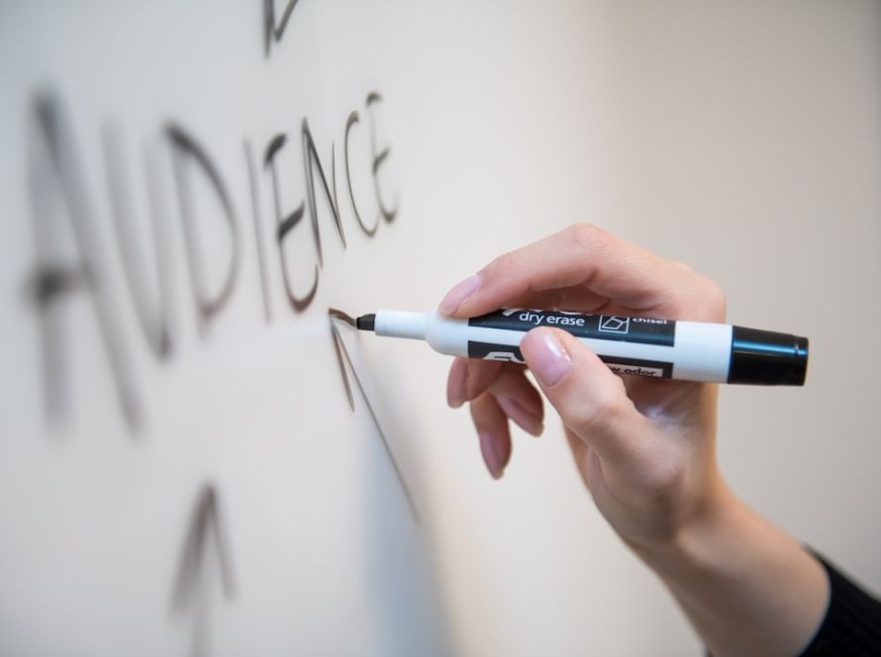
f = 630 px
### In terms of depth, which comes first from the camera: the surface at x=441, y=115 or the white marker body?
the white marker body

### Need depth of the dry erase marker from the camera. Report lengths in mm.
169 mm

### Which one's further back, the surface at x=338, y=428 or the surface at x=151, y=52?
the surface at x=338, y=428

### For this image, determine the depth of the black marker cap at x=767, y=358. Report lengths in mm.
165 mm

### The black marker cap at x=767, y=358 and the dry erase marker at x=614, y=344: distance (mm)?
39 mm

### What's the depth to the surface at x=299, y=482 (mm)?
157 mm

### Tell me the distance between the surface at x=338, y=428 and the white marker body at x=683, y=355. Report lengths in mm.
94 mm

